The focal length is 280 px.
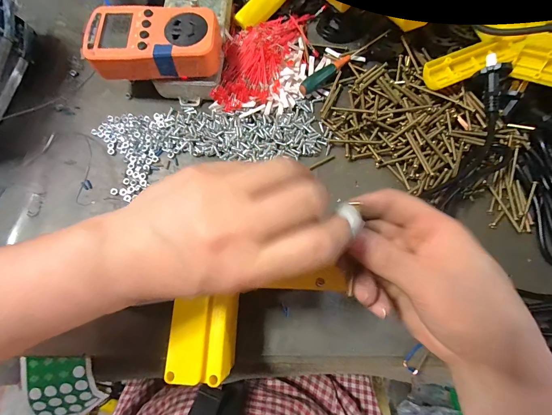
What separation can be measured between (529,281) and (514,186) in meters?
0.099

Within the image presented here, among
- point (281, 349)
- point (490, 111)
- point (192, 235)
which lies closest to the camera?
point (192, 235)

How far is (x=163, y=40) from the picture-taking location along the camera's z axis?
26.7 centimetres

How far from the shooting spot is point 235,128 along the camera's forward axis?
1.009ft

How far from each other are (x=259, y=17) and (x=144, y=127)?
200mm

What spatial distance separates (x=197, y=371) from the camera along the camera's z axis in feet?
0.661

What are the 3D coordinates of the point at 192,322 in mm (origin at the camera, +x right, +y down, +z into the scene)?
(-64, 88, 211)

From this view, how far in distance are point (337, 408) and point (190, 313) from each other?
23.8cm

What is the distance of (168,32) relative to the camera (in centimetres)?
27.1

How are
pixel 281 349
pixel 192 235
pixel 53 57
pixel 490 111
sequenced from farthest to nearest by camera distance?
1. pixel 53 57
2. pixel 490 111
3. pixel 281 349
4. pixel 192 235

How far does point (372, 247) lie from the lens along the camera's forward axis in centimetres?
15.8

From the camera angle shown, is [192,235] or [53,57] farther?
[53,57]

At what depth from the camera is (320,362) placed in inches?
10.34

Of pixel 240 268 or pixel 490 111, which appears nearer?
pixel 240 268

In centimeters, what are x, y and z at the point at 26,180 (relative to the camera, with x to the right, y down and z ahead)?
(-26.1, -2.8, 28.9)

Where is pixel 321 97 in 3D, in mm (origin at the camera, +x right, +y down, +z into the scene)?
(54, -131, 330)

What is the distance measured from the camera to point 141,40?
0.877 feet

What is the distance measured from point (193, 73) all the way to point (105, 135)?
0.122 m

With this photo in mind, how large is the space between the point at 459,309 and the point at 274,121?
0.796 feet

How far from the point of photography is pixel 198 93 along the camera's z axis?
1.018 feet

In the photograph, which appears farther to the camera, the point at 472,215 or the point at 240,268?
the point at 472,215

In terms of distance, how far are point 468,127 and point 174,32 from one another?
12.78 inches

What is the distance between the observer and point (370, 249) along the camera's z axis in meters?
0.159
